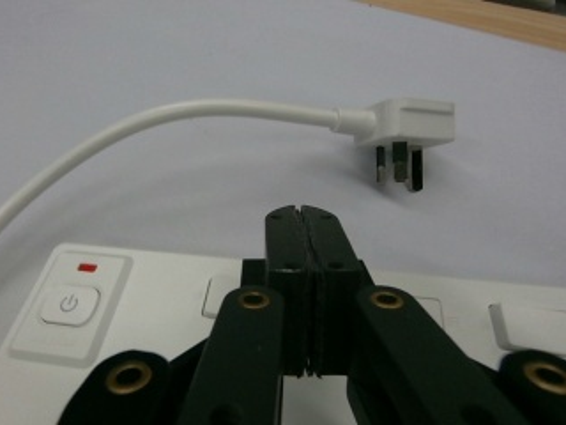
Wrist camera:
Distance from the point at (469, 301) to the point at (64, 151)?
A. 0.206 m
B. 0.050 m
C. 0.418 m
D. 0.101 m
A.
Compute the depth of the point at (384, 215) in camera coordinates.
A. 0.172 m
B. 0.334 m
A.
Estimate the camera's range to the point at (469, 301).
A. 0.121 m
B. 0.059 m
A.
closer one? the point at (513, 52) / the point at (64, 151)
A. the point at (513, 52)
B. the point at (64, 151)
B.
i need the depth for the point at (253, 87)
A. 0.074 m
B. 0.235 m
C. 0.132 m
B.
